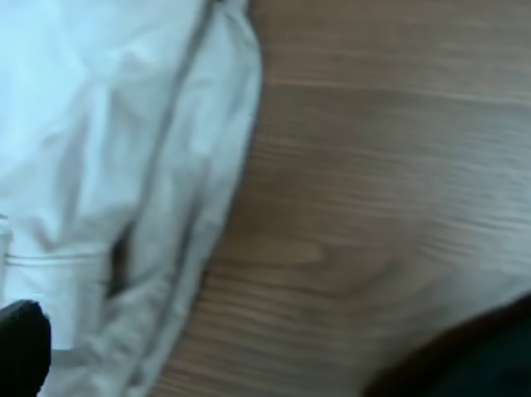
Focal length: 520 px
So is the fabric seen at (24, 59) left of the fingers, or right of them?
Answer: left
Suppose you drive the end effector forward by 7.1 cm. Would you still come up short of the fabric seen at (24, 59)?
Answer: Yes.
